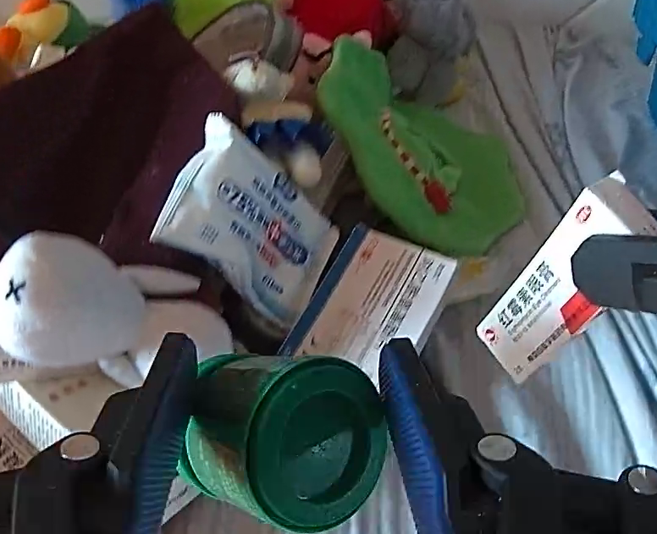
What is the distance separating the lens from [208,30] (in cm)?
37.5

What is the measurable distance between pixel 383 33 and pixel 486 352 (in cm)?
31.2

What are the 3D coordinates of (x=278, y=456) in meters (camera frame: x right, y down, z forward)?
(-0.009, 0.037, 0.097)

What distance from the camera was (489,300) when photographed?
349mm

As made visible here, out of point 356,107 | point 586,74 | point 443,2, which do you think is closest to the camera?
point 356,107

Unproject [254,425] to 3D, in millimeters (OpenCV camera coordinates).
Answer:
(-14, 30, 95)

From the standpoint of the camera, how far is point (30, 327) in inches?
7.17

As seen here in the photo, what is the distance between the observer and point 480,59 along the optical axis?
598 millimetres

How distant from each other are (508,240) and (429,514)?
342mm

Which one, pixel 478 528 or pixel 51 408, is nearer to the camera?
pixel 478 528

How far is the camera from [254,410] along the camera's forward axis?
96 millimetres

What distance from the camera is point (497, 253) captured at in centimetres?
38.0

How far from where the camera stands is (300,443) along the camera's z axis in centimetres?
10.3

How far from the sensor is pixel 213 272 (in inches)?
10.79

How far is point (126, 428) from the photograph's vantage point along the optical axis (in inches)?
3.26

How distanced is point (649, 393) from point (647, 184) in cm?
24.4

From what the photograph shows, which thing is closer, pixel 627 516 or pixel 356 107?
pixel 627 516

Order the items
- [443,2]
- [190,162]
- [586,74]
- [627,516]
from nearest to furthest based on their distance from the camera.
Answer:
1. [627,516]
2. [190,162]
3. [443,2]
4. [586,74]

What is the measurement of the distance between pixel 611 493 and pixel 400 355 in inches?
2.15

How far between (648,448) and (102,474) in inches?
12.32

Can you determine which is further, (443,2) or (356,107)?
(443,2)

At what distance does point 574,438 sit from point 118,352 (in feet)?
0.858

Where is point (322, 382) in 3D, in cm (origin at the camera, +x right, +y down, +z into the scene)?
(-0.1, 2.4, 10.4)
